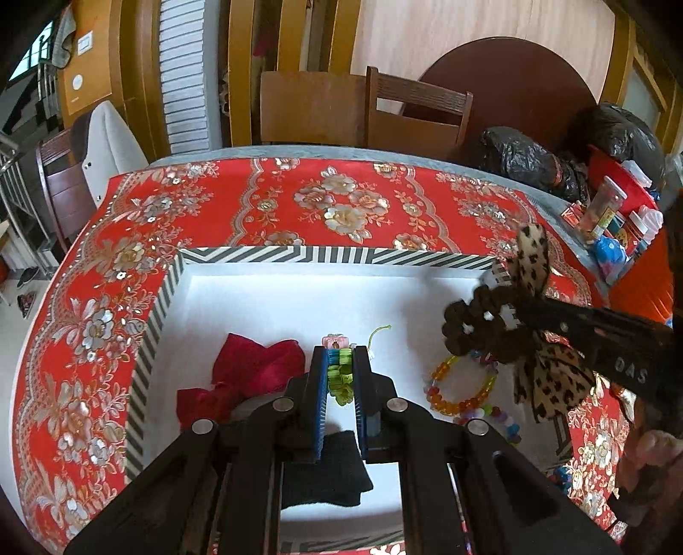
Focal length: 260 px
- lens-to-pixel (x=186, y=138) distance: 77.6 centimetres
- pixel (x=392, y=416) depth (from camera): 7.3 centimetres
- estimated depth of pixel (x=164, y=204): 31.1 centimetres
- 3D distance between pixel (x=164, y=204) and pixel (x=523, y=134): 101.6 centimetres
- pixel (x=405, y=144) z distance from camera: 77.1 centimetres
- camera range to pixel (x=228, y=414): 14.8 centimetres
